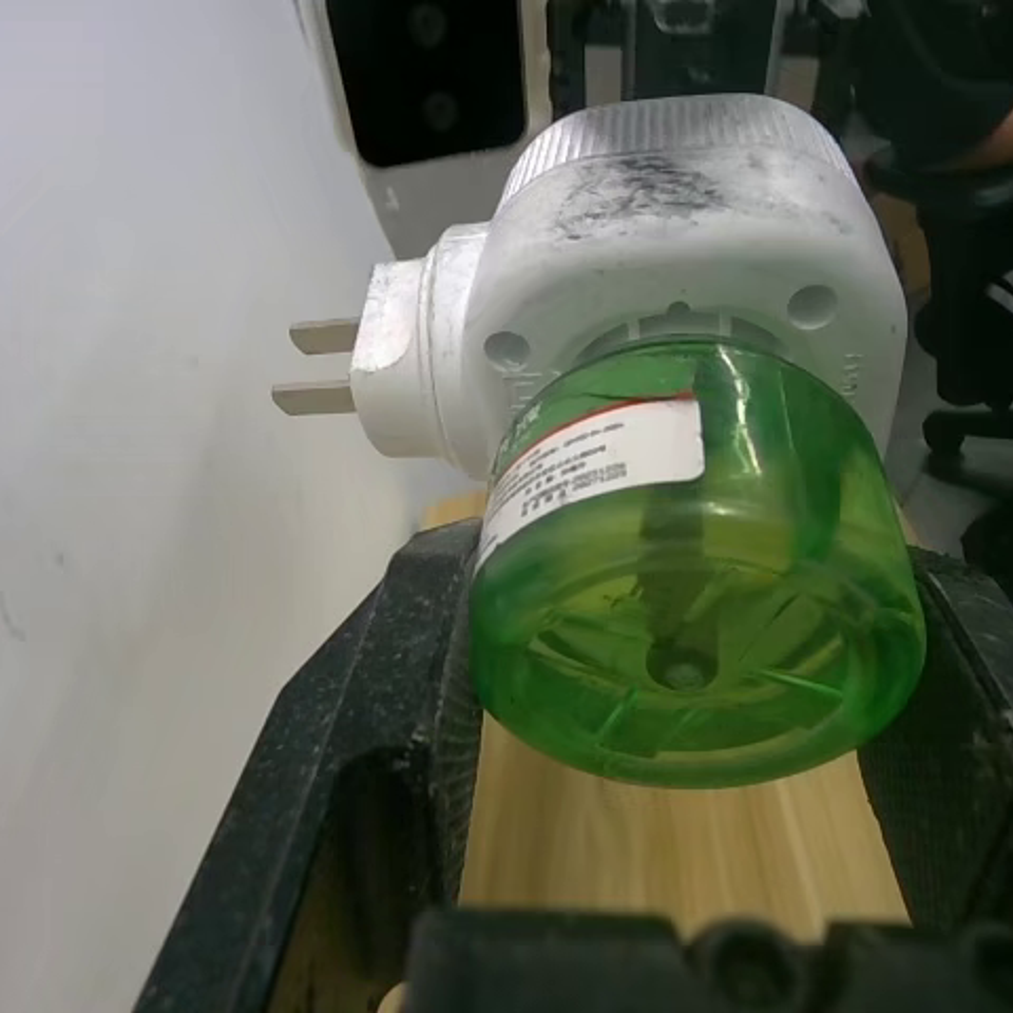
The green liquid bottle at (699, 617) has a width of 39 mm.
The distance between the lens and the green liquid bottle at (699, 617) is 69 mm.
